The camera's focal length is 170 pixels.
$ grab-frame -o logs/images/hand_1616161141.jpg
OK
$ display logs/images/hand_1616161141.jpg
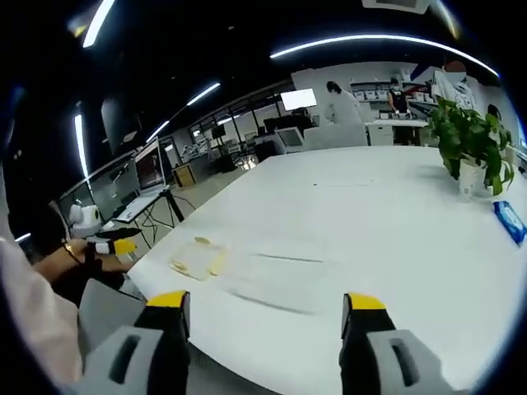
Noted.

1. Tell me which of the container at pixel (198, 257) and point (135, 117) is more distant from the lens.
point (135, 117)
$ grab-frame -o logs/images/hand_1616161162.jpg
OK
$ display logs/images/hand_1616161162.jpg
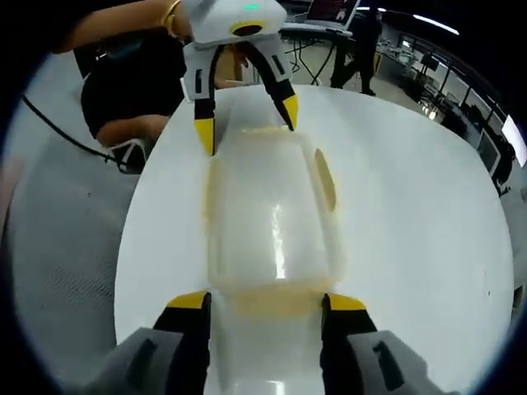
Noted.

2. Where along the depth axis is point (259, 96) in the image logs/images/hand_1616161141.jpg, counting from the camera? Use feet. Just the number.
15
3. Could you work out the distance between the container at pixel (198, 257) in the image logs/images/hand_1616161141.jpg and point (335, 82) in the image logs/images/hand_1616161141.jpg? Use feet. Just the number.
17
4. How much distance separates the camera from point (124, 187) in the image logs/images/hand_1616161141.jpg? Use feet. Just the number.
13
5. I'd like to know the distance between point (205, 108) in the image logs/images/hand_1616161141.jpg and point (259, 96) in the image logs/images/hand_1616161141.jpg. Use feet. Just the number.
6
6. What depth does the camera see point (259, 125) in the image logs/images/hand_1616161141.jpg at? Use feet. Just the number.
16
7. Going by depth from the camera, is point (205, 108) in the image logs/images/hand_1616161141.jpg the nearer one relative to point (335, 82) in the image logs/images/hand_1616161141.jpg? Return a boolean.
False
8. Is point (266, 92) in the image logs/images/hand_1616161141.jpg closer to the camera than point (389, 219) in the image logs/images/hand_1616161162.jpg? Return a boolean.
False
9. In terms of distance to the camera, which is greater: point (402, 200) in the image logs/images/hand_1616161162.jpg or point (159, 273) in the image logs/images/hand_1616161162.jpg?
point (402, 200) in the image logs/images/hand_1616161162.jpg
